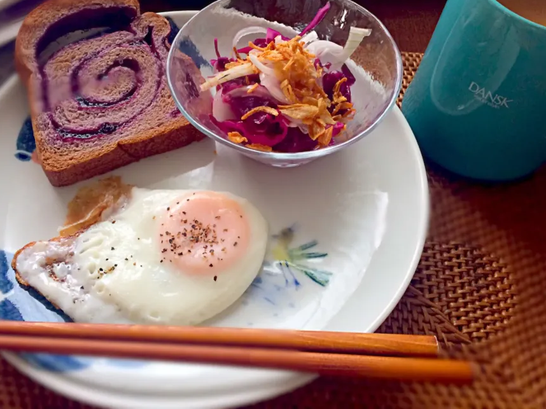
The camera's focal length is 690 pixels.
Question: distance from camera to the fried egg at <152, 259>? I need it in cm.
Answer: 32.1

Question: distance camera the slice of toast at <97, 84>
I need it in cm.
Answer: 37.1

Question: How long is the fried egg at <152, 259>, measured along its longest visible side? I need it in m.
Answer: 0.116

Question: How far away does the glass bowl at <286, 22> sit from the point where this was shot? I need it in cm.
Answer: 38.8

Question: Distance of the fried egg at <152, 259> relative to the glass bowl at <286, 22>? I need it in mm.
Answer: 157

